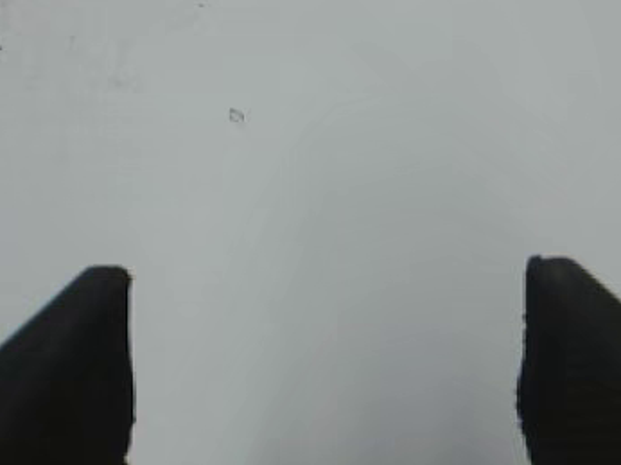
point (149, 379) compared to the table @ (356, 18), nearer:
point (149, 379)
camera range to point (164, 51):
43.0 centimetres
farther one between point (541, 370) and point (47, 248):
point (47, 248)
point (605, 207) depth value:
39.3 centimetres
